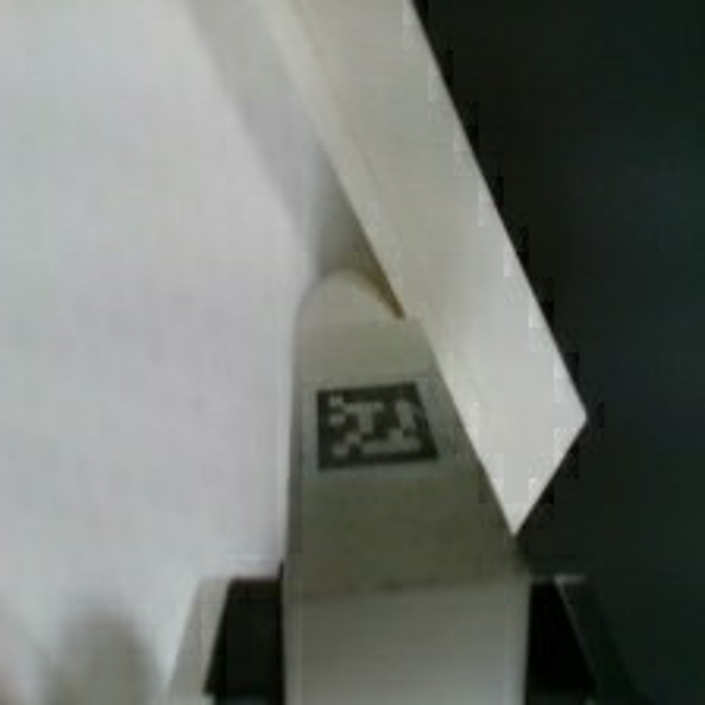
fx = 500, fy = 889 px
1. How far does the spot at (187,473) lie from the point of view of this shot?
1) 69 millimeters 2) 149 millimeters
2) 149 millimeters
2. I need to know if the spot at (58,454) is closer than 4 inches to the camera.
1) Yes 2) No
2) No
